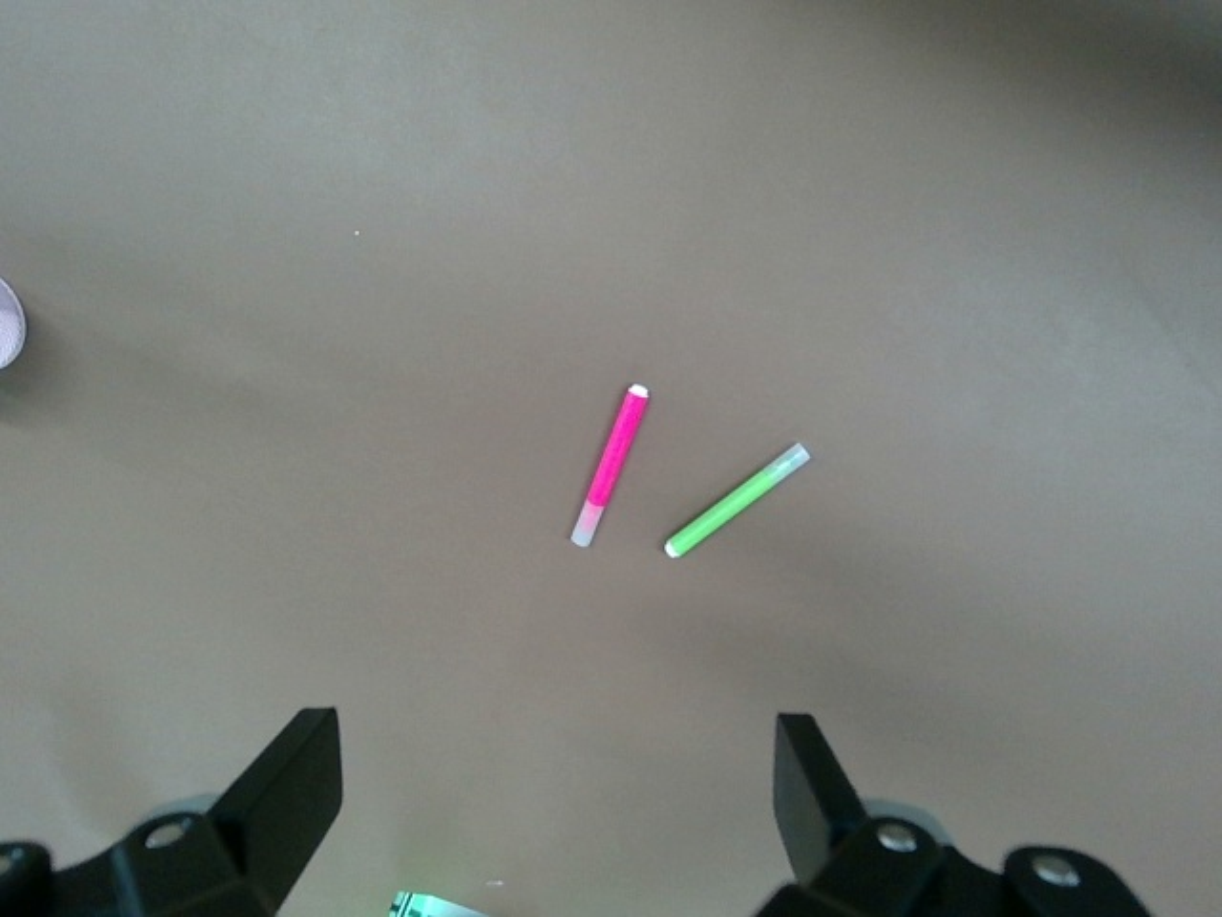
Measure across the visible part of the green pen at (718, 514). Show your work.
Actual span: about 13.2 cm
Edges: (667, 553), (804, 450)
Span in pixels = sqrt((804 - 667)^2 + (553 - 450)^2) = 171 px
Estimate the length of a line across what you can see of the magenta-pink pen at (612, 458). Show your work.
Actual span: about 13.3 cm
Edges: (579, 543), (641, 387)
Span in pixels = sqrt((641 - 579)^2 + (543 - 387)^2) = 168 px
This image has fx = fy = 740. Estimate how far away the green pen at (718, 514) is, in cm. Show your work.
Distance = focal length * actual span / span in pixels = 740 * 13.2 / 171 = 57.1 cm
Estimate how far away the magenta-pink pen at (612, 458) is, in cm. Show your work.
Distance = focal length * actual span / span in pixels = 740 * 13.3 / 168 = 58.6 cm
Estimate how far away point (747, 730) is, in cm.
62.7
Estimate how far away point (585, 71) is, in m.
0.508
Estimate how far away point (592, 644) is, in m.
0.611
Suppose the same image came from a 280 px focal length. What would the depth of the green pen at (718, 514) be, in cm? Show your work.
Distance = focal length * actual span / span in pixels = 280 * 13.2 / 171 = 21.6 cm
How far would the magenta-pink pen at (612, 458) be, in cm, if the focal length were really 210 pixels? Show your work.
Distance = focal length * actual span / span in pixels = 210 * 13.3 / 168 = 16.6 cm
